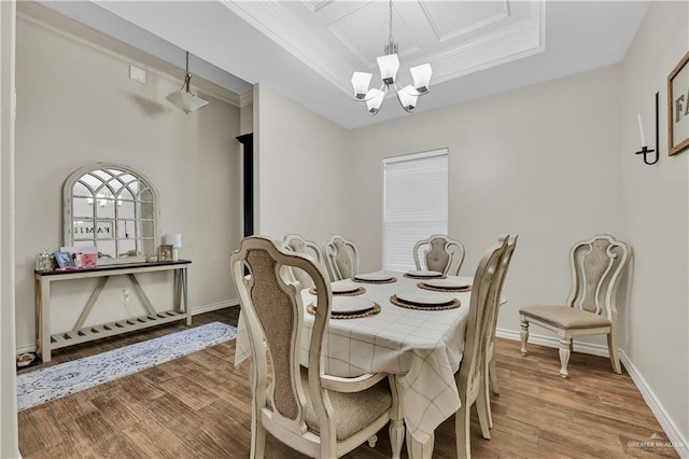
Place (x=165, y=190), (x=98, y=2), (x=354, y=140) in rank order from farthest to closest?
(x=354, y=140) → (x=165, y=190) → (x=98, y=2)

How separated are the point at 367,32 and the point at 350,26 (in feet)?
0.60

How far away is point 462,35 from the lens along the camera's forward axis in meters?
2.70

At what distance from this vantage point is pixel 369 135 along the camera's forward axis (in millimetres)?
4211

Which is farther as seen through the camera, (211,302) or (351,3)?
(211,302)

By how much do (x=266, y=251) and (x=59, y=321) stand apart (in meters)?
3.36

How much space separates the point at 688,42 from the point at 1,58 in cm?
286

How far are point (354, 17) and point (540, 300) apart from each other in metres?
3.21

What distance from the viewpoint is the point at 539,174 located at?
2953 millimetres

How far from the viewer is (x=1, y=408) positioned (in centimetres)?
83

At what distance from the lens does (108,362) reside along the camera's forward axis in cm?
250

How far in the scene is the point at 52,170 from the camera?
2840 mm

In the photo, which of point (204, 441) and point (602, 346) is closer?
point (204, 441)

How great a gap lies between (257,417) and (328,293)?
0.74 m

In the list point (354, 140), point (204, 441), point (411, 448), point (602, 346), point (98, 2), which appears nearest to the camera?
point (411, 448)

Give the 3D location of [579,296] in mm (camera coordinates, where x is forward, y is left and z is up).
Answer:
(2676, -2178, -623)

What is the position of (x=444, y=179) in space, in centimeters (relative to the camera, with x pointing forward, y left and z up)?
(357, -123, 62)

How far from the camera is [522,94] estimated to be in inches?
120

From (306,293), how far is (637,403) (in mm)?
2274

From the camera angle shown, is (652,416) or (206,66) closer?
(652,416)

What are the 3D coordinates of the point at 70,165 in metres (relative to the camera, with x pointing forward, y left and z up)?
(2.96, 2.80, 0.66)

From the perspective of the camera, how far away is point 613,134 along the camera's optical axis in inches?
103

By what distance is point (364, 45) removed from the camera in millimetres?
2893
